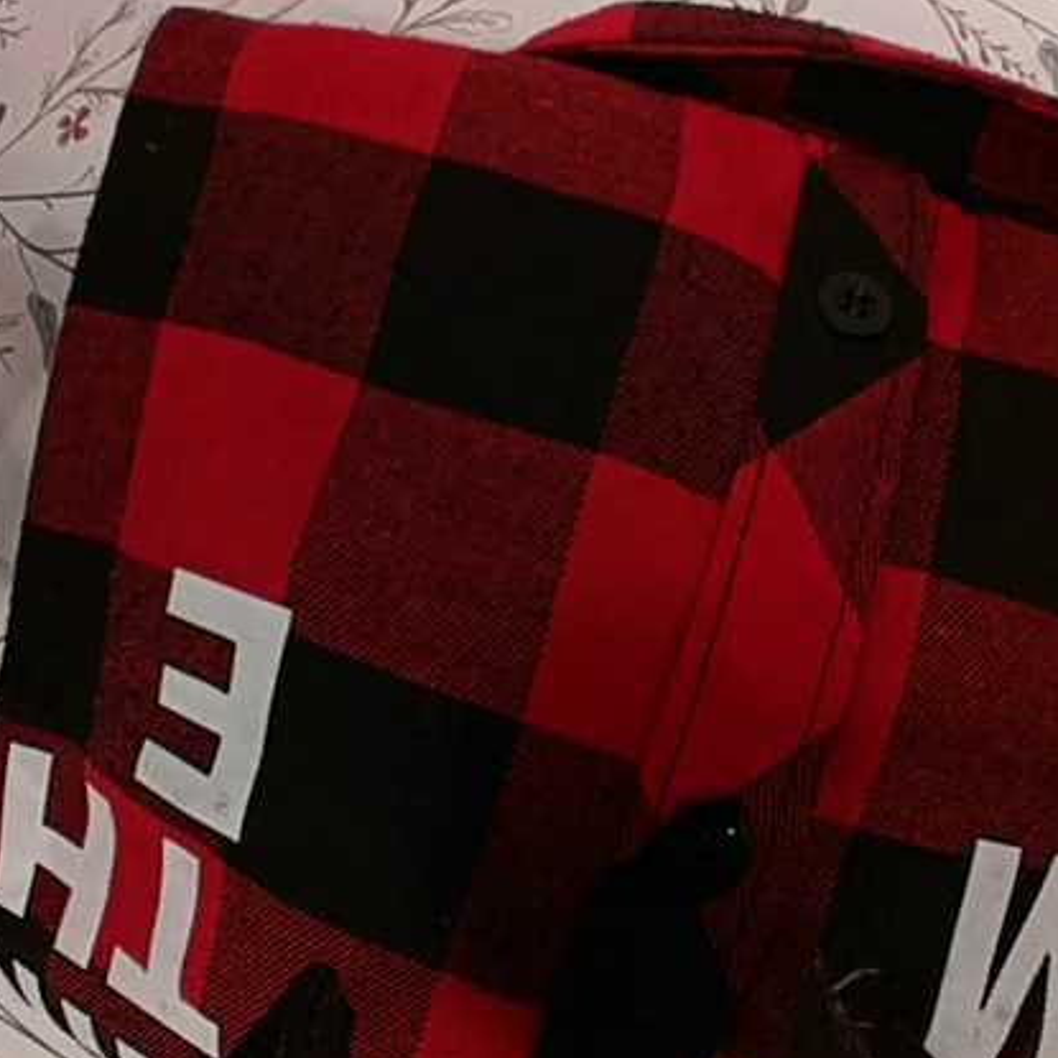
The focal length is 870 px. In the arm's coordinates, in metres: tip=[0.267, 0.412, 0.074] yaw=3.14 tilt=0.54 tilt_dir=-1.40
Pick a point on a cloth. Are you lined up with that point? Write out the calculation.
Cloth: pixel (529, 498)
Where the gripper would land: (584, 941)
Offset right in the picture ≈ -0.006 m
Offset up in the picture ≈ 0.063 m
Picture right, in the arm's axes = (cos(yaw), sin(yaw)) = (cos(3.14), sin(3.14)) = (-1.000, 0.002)
Picture up, in the arm's axes = (-sin(yaw), cos(yaw)) = (-0.002, -1.000)
Move = offset right × picture right + offset up × picture up = -0.006 × (-1.000, 0.002) + 0.063 × (-0.002, -1.000) = (0.006, -0.063) m
Goal = tip + move = (0.267, 0.412) + (0.006, -0.063) = (0.273, 0.349) m
Distance to move = √(0.006² + (-0.063)²) = 0.063 m
Lined up (within 0.02 m)? 0.063 ≥ 0.02, so no
